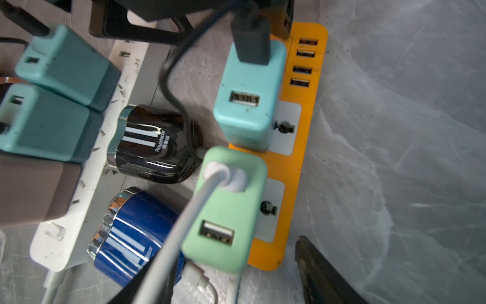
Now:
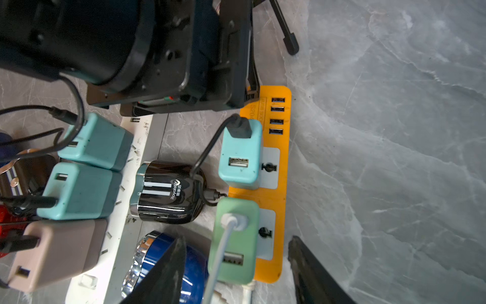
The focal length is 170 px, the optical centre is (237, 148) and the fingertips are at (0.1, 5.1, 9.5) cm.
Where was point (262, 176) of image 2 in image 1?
[273, 137]
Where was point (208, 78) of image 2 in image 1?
out of view
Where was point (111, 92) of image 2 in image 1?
out of view
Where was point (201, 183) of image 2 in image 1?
[194, 136]
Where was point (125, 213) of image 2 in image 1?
[103, 162]
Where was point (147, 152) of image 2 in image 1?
[136, 95]
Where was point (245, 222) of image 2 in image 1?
[242, 182]
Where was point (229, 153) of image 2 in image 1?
[233, 84]
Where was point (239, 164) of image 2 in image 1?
[246, 103]
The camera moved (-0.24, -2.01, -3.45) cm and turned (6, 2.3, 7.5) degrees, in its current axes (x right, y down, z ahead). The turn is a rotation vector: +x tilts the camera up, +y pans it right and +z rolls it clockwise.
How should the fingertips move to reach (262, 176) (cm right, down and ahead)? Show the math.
Same point in image 1: (273, 137)
Lens distortion: small, but non-square pixels can throw off triangulation
Depth: about 14.7 cm
Right of the camera: about 2.1 cm
Down from the camera: about 2.2 cm
Offset = (right, down, depth) - fingertips = (2.1, 2.2, 14.7) - (0.1, 5.1, 9.5) = (2.0, -2.9, 5.2) cm
Between the fingers? no
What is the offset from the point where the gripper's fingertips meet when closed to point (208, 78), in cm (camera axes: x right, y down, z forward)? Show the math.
Same point in image 1: out of view, so can't triangulate
Depth: about 9.1 cm
Right of the camera: about -1.6 cm
Down from the camera: about -3.5 cm
Offset = (right, down, depth) - fingertips = (-1.6, -3.5, 9.1) - (0.1, 5.1, 9.5) = (-1.7, -8.6, -0.4) cm
Between the fingers? no
